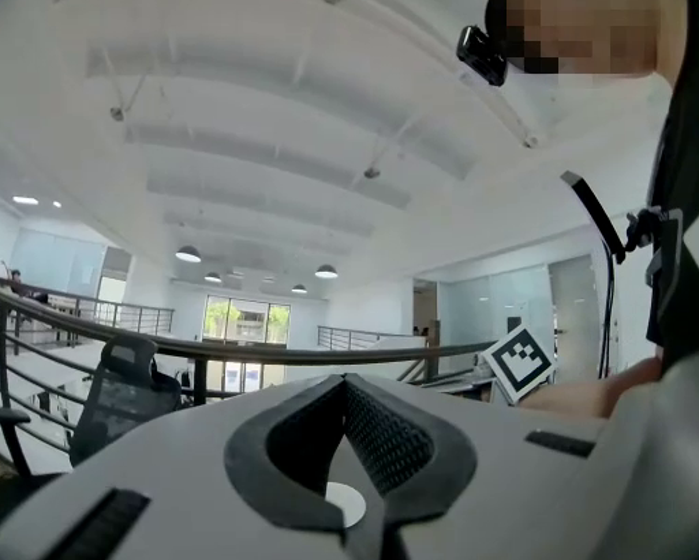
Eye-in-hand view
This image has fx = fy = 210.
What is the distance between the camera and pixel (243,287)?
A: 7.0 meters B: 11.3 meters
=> A
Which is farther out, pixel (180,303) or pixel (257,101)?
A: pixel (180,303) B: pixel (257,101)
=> A
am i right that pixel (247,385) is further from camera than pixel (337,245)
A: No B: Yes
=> B
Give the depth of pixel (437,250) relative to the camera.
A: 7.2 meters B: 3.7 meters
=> B
